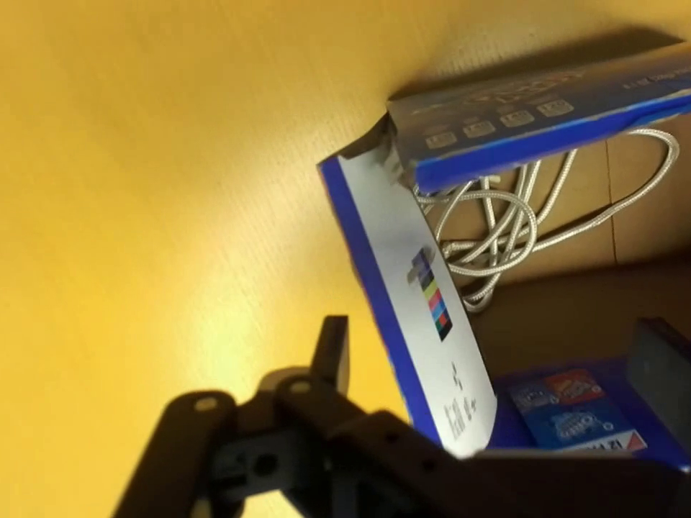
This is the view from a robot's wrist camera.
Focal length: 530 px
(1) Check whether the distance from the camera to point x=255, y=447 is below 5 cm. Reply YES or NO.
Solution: NO.
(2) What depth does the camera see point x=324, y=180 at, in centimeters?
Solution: 18.7 cm.
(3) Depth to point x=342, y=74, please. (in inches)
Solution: 15.3 in.
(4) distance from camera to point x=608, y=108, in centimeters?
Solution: 17.5 cm.
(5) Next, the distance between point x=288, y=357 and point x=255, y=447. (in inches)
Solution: 14.2 in.
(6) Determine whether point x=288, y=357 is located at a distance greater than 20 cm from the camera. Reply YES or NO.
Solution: YES.
